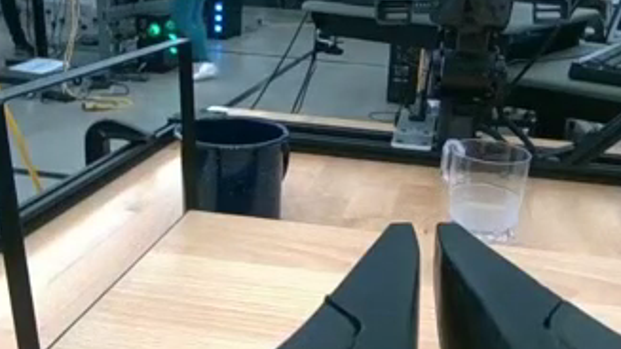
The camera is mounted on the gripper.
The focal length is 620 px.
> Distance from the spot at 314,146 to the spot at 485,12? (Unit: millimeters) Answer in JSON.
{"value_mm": 309}
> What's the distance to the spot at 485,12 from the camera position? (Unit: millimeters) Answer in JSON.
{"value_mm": 530}
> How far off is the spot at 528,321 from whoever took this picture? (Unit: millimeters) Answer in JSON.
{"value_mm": 68}
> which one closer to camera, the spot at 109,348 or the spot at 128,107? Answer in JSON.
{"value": "spot at 109,348"}
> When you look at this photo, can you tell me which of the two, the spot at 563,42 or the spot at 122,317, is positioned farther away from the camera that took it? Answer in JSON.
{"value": "spot at 563,42"}
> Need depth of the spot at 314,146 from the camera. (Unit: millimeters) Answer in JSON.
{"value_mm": 777}
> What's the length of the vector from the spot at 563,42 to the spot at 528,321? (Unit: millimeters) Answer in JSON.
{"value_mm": 1229}
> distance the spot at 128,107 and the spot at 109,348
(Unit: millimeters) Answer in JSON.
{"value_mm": 3821}
